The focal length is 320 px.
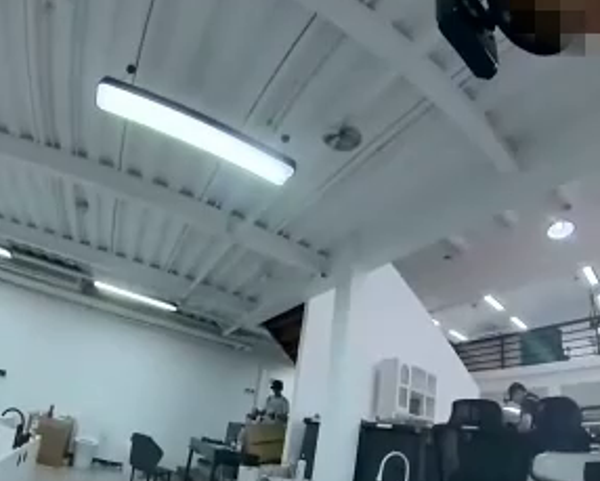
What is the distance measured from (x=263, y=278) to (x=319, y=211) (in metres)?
1.391

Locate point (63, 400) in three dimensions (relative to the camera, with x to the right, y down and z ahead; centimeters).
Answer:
(-331.4, 205.2, 327.8)

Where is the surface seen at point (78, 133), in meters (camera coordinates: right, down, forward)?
(-1.551, -0.879, 2.049)

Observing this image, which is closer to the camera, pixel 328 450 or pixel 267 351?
pixel 328 450

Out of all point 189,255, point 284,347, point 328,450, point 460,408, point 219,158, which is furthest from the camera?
point 284,347

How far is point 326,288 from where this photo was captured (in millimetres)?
3158

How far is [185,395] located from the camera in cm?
426.4

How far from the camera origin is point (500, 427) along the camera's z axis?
1323 mm

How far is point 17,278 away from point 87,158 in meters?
2.795

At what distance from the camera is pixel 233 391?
4.677 m

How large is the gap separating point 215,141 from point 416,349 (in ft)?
11.661

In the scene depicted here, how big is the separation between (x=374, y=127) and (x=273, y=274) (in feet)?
6.806

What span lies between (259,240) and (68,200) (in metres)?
1.923

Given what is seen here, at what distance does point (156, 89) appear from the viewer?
1.796 m

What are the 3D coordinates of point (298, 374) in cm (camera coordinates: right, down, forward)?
(1.3, 131.4, 294.0)

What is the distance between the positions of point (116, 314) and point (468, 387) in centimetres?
576.0

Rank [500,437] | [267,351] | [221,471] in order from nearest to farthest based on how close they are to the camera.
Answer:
[500,437] → [221,471] → [267,351]

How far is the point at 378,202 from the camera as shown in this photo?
2.496m

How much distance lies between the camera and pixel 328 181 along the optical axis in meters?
2.363

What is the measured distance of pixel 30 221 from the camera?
2.981 metres

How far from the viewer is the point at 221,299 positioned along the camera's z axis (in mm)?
4063

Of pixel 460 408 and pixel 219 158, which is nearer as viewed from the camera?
pixel 460 408
